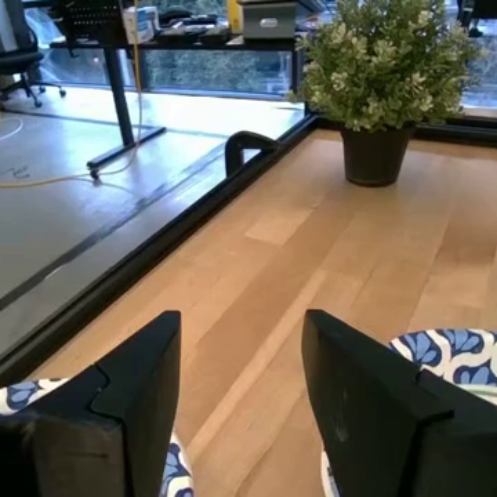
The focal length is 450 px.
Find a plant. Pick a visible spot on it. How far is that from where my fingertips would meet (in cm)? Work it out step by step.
Where the fingertips would meet: pixel (245, 330), depth ≈ 11.0 cm
Plant: pixel (391, 54), depth ≈ 44.6 cm
Forward = object depth − fingertip depth = 44.6 − 11.0 = 33.6 cm
Right of the fingertips ≈ 17.8 cm
Down from the fingertips ≈ -21.8 cm
Distance = √(forward² + right² + down²) = √(33.6² + 17.8² + (-21.8)²) = 43.8 cm
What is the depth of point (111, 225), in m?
2.297
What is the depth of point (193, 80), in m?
3.703
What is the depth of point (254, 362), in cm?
34.1
